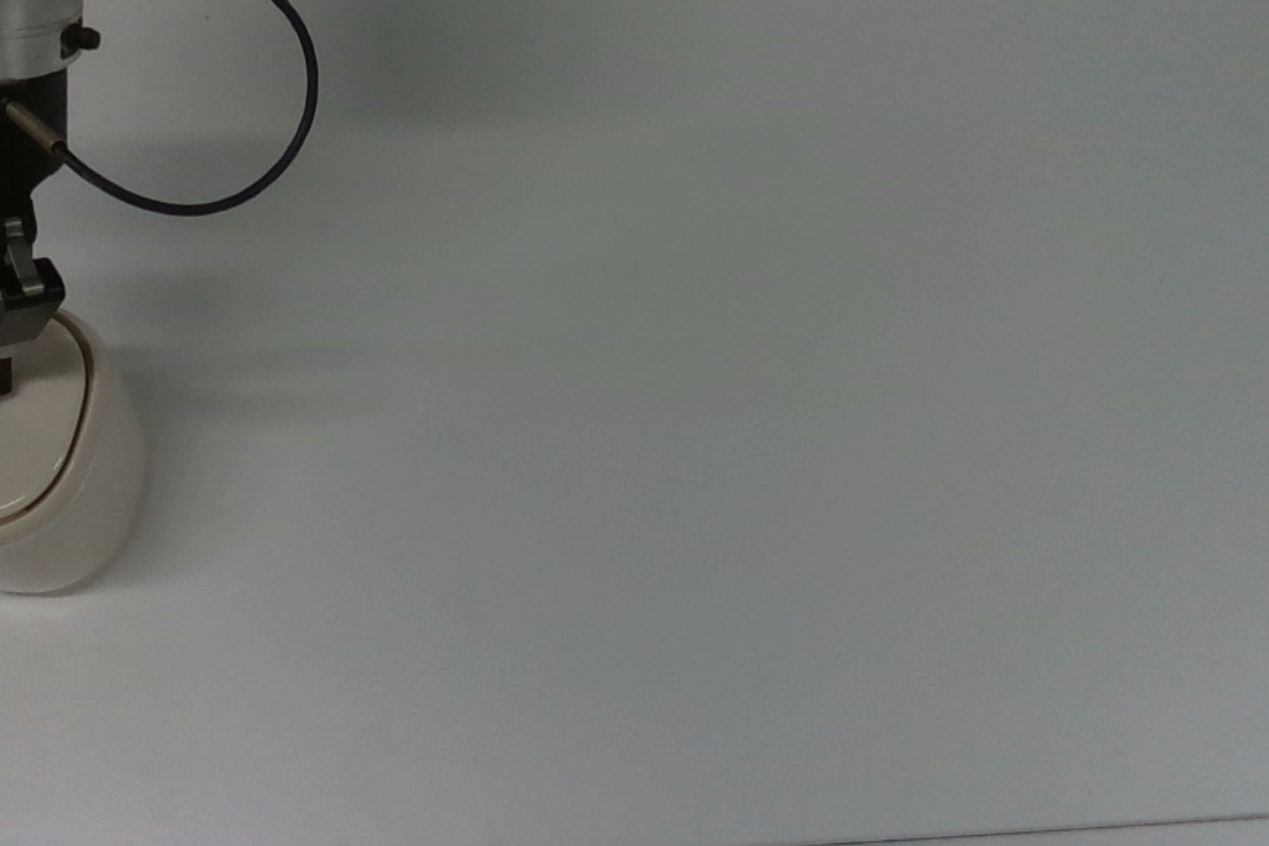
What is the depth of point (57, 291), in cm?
64.4
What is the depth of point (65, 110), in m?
0.648
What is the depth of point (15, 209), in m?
0.638
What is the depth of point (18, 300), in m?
0.633
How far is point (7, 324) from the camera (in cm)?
64.5
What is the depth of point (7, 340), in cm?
67.4
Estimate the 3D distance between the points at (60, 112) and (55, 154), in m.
0.019
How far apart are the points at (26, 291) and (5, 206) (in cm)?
3.9
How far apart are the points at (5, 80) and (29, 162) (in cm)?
3.9
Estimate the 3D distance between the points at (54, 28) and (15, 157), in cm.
6.1
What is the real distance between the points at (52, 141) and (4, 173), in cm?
2.6
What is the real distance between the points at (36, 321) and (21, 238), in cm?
4.0
